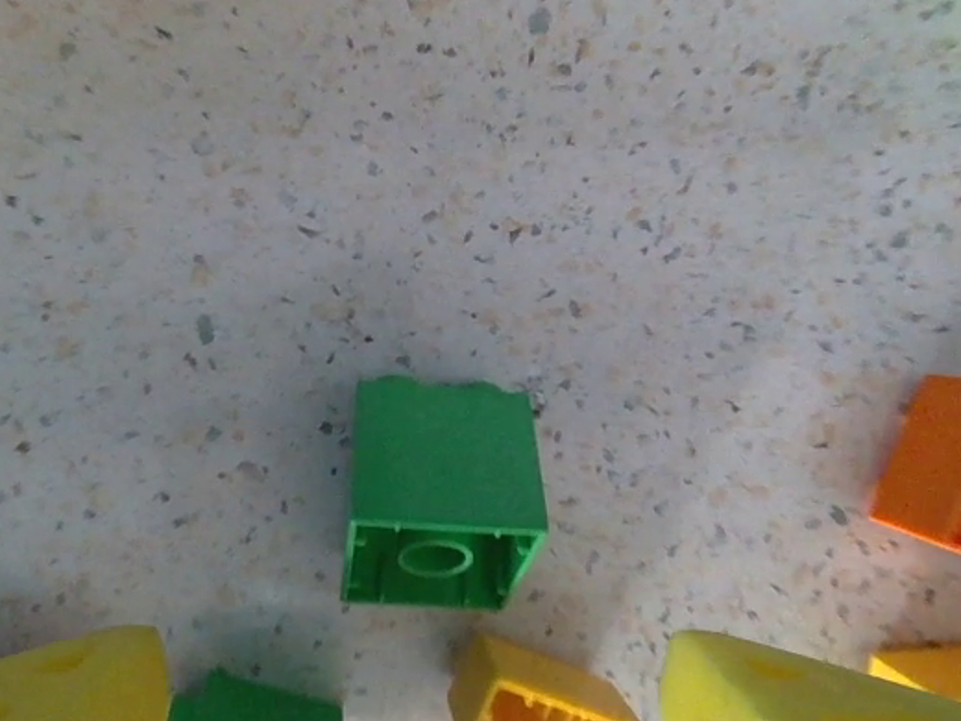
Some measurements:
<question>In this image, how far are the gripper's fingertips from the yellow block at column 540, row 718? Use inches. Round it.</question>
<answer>2 in</answer>
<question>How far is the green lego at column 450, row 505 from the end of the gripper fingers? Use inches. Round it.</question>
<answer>1 in</answer>
